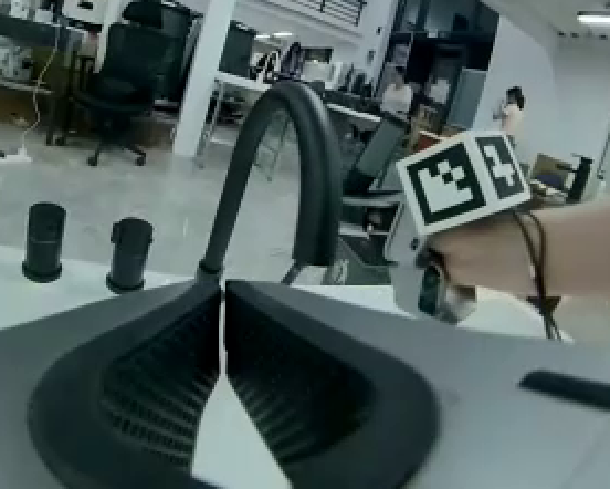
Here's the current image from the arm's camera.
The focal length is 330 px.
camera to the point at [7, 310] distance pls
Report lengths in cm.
Around 28.9 cm.

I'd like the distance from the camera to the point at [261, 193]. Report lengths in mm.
2692 mm.

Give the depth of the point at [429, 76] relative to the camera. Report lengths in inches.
It's roughly 215.4 in from the lens.

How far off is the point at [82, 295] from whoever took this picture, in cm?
About 35.6 cm from the camera.

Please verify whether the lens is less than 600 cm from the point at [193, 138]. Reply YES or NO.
YES

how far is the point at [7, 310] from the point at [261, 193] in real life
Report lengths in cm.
The distance is about 245.3 cm.

